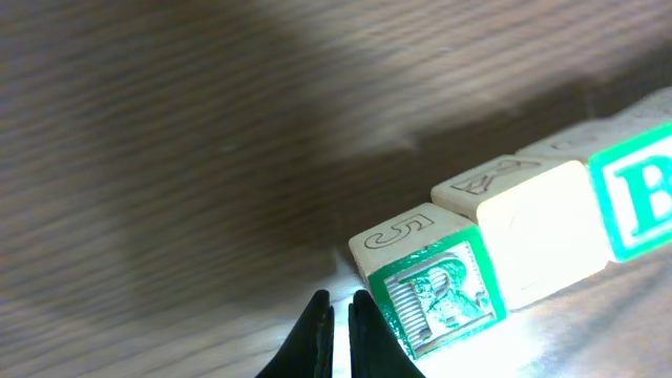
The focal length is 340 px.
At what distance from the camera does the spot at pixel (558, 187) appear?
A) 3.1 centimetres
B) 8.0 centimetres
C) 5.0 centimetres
B
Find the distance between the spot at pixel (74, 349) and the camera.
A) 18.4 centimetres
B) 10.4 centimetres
B
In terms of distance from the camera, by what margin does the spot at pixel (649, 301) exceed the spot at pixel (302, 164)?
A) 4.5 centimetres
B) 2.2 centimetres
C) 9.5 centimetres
B
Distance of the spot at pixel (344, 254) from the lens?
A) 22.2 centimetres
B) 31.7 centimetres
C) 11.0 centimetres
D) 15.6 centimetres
C
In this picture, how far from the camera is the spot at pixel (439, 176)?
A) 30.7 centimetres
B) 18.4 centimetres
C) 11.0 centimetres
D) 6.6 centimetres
C
